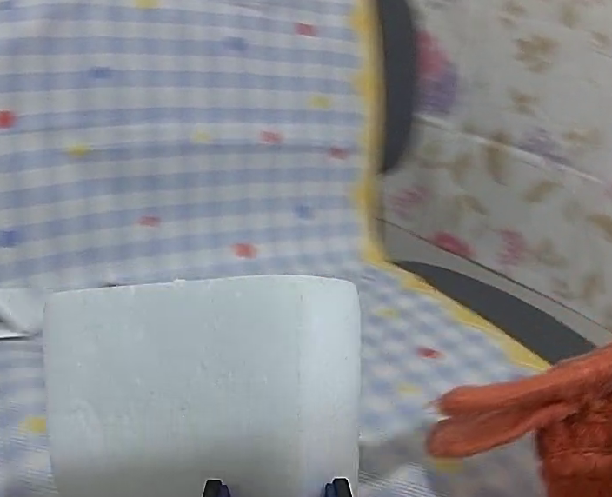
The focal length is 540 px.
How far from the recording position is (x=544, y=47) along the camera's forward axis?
0.648m

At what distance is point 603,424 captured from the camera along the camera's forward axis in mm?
164

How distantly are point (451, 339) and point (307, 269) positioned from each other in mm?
169

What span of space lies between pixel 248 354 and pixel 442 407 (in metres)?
0.102

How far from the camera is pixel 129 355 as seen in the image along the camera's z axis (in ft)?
0.397

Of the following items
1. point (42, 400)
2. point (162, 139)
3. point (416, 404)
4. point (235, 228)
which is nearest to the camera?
point (42, 400)

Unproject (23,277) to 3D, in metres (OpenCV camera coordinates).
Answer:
(-0.235, 0.015, 0.404)

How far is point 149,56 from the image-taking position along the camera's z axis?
434mm

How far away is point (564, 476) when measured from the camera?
0.169m

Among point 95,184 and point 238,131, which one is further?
point 238,131

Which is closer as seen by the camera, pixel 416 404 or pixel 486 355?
pixel 416 404

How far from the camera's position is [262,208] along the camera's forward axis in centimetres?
52.9

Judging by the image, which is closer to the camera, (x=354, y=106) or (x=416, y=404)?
(x=416, y=404)

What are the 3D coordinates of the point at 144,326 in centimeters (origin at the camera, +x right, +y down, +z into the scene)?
(-3.8, 1.7, 12.1)

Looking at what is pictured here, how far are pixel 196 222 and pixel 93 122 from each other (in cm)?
13.8

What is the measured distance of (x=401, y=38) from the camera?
1.917 ft

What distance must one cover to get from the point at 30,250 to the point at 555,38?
2.202 ft

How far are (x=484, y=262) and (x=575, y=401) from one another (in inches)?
24.68

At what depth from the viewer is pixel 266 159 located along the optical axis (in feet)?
1.697

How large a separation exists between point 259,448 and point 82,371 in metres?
0.054

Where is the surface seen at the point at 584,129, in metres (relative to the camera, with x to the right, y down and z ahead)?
(0.363, -0.174, 0.632)

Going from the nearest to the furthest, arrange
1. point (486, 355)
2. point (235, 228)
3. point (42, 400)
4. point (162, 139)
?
point (42, 400), point (486, 355), point (162, 139), point (235, 228)

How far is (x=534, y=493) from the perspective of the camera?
0.901ft
